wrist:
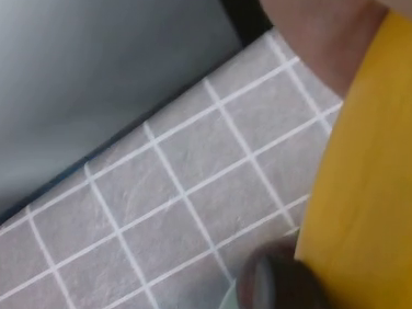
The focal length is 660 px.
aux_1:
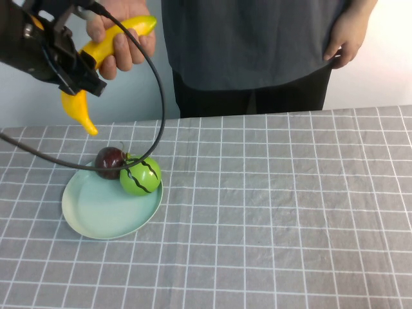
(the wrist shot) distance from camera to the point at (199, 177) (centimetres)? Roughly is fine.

approx. 43 cm

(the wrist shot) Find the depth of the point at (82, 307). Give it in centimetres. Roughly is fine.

approx. 42 cm

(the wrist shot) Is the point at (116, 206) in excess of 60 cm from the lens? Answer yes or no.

no

